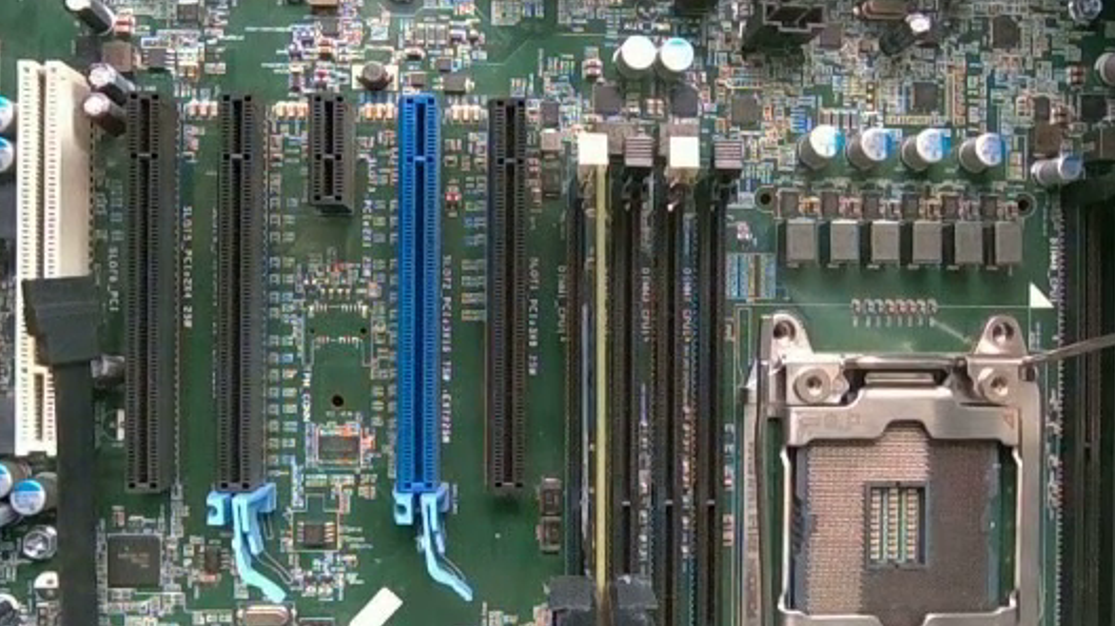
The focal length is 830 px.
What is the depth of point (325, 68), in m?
0.196
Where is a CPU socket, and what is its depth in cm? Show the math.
Pixel: (890, 464)
Edges: (743, 516), (1040, 522)
Size in the image = √((1040 - 743)² + (522 - 516)²) = 297 px
Real size ≈ 7.6 cm
Distance = focal length × real size / size in the image = 830 × 7.6 / 297 = 21.2 cm
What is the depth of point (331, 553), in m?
0.196
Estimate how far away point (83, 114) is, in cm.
18.6
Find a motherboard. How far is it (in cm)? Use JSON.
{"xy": [519, 260], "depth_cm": 19.6}
